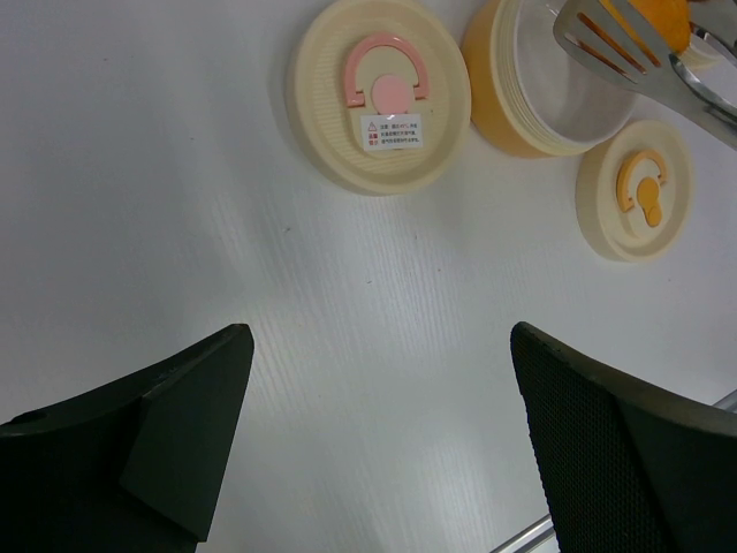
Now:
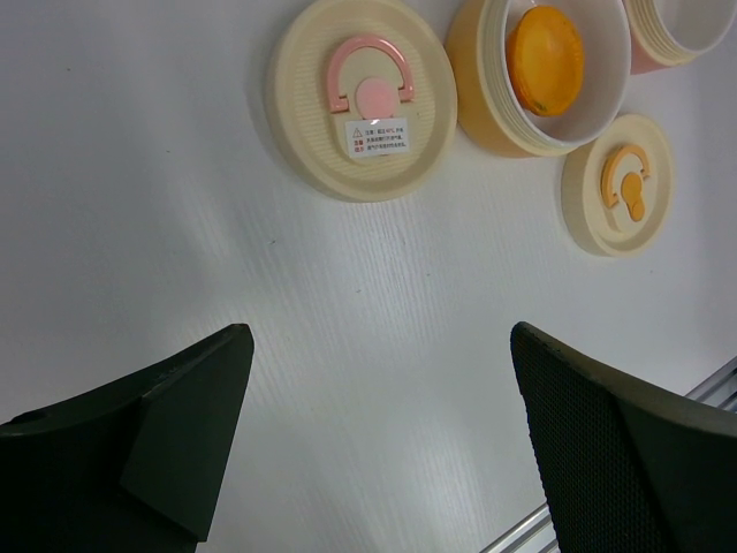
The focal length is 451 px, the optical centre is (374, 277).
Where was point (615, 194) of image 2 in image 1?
[631, 198]
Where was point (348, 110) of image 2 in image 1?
[364, 104]
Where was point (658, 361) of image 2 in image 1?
[675, 371]
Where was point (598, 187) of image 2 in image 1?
[613, 190]
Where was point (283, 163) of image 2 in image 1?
[300, 154]
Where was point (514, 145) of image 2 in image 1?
[526, 144]
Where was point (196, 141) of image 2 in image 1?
[218, 130]
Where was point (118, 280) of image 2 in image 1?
[139, 259]
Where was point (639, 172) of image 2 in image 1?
[656, 177]
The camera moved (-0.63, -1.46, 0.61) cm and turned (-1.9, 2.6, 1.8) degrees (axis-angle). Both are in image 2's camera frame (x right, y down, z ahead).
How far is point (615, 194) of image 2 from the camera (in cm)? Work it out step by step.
Match in image 1: (631, 198)
Lens distortion: small
Without the rotation = (631, 198) rotated by (1.9, -2.6, -1.8) degrees = (603, 177)
Disparity in y = 177 - 194 = -17 px
Pixels from centre = 177 - 277 = -100 px
Depth = (focal length * move down - pixels from centre * move ahead) / disparity = (451 * (-1.46) - (-100) * 0.61) / (-17) = (-658.46 - (-61)) / (-17) = -597.46 / (-17) = 35.1 cm
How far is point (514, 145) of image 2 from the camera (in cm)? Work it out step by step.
Match in image 1: (526, 144)
Lens distortion: small
Without the rotation = (526, 144) rotated by (1.9, -2.6, -1.8) degrees = (501, 125)
Disparity in y = 125 - 145 = -20 px
Pixels from centre = 125 - 277 = -152 px
Depth = (focal length * move down - pixels from centre * move ahead) / disparity = (451 * (-1.46) - (-152) * 0.61) / (-20) = (-658.46 - (-92.72)) / (-20) = -565.74 / (-20) = 28.3 cm
